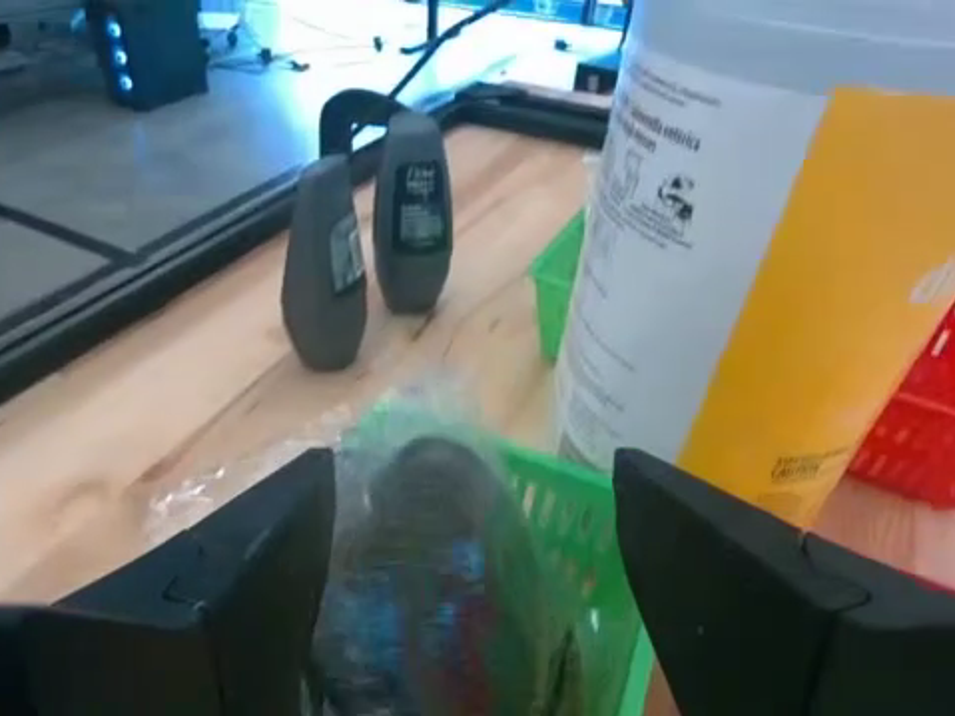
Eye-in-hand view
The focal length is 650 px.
- Suppose the picture were reflected as in a mirror. Where would the gripper sit relative to the yellow wipes canister @ x=834, y=128, right or left?
- Right
- Someone sees this photo directly on a screen. Which half, right or left, should they look at to find the yellow wipes canister @ x=834, y=128?
- Right
